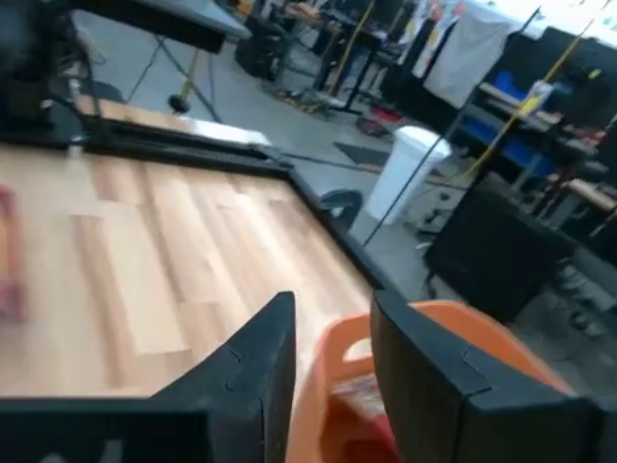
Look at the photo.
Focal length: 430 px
* **depth order point (x=92, y=129) vs point (x=400, y=316) - farther:** point (x=92, y=129)
* **point (x=188, y=209) depth value (centimeters):** 50
* **point (x=309, y=163) vs point (x=380, y=117) nearer:** point (x=309, y=163)
* **point (x=593, y=320) depth estimate (centimeters):** 251
